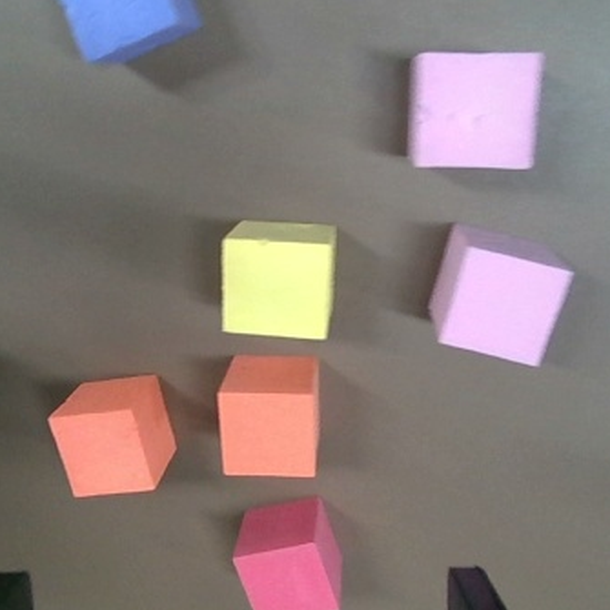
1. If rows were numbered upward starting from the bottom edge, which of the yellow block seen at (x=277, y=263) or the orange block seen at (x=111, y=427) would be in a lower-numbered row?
The orange block.
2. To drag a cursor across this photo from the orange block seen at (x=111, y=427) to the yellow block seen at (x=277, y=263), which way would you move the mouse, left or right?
Right.
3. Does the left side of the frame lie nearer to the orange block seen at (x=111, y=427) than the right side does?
Yes.
